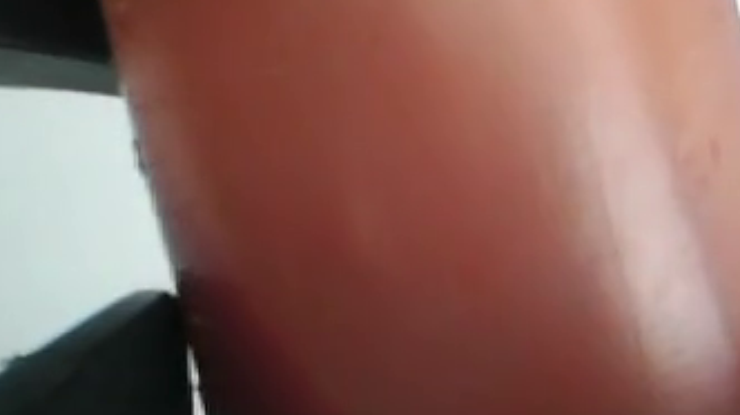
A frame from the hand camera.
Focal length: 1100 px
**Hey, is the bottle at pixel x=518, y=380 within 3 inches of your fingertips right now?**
Yes

